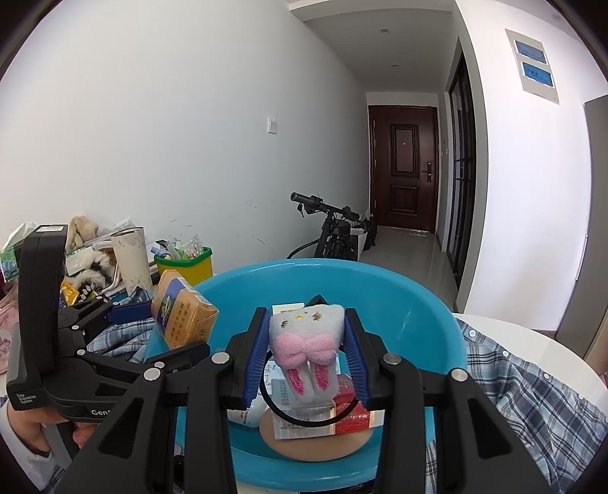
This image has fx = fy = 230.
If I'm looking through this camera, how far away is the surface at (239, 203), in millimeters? It's 1131 mm away.
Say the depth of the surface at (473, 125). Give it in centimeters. Approximately 140.3 cm.
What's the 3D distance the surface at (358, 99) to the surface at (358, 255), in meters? My estimate is 2.314 m.
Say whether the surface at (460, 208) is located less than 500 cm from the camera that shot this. yes
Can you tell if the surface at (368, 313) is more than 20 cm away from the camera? yes
